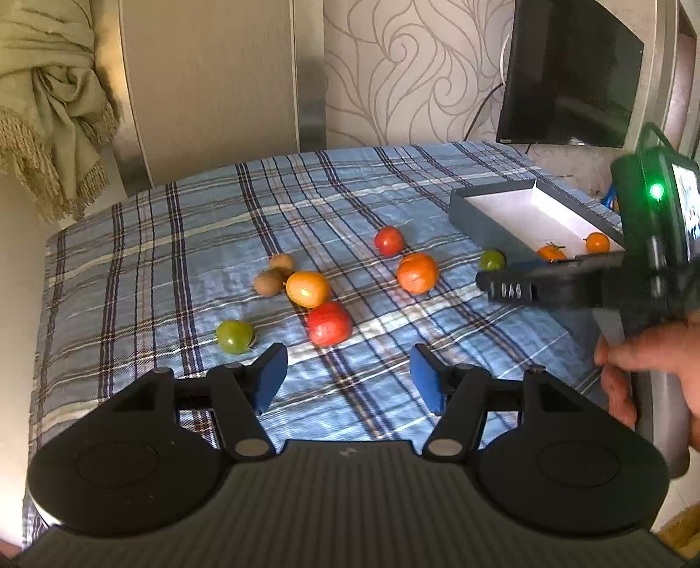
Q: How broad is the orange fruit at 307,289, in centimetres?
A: Approximately 3.8 centimetres.
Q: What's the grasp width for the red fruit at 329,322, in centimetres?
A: It's about 3.3 centimetres across.
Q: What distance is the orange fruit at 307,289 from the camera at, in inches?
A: It's 10.7 inches away.
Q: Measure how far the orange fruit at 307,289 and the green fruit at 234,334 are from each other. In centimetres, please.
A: I get 7.2 centimetres.
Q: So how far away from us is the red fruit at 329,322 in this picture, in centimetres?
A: Around 24.0 centimetres.
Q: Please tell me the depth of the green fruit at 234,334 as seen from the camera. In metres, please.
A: 0.234 metres or so.
